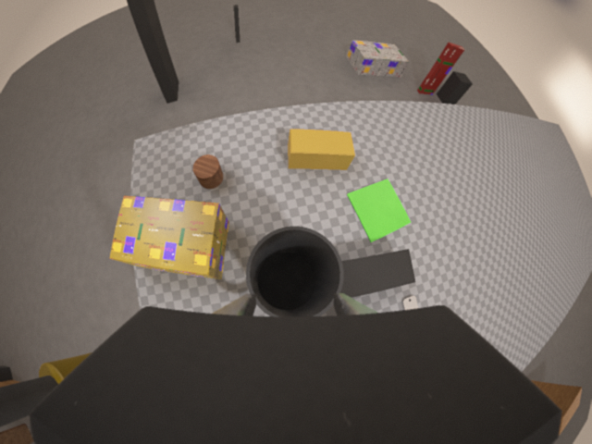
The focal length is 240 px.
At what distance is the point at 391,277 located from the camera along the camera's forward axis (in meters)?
0.27

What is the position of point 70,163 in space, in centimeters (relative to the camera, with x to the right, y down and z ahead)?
(-173.6, -45.3, 125.3)

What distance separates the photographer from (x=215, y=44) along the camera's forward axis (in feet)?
5.63

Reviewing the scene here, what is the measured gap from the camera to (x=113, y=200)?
1.22 m

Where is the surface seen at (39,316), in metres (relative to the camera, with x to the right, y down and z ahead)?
(-1.797, 0.664, 0.904)

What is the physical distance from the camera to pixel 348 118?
1.253 ft

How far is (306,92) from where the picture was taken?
1.59 m

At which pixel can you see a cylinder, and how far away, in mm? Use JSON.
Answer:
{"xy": [208, 171], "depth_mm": 291}

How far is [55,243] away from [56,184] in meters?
0.48

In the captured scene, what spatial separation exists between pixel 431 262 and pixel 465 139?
0.994 feet

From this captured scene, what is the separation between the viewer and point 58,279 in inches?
39.97

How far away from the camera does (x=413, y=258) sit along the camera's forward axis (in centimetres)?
32.0

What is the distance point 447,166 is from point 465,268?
18.6cm

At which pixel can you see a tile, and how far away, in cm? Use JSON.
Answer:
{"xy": [378, 209], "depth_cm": 33.3}

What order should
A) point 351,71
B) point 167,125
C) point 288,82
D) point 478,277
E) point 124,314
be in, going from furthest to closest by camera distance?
point 351,71 → point 288,82 → point 167,125 → point 124,314 → point 478,277

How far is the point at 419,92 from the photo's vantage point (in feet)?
5.74

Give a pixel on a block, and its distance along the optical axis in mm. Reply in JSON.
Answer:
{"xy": [376, 273], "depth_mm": 270}

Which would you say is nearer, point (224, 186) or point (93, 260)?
point (224, 186)

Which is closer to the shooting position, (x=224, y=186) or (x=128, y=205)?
(x=128, y=205)

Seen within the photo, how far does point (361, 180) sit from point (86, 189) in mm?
1771

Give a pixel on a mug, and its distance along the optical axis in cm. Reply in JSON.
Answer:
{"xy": [294, 273], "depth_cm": 29.4}

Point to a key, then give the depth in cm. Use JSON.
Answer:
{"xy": [410, 303], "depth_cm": 29.6}

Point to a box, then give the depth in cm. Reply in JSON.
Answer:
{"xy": [171, 236], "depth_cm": 22.7}
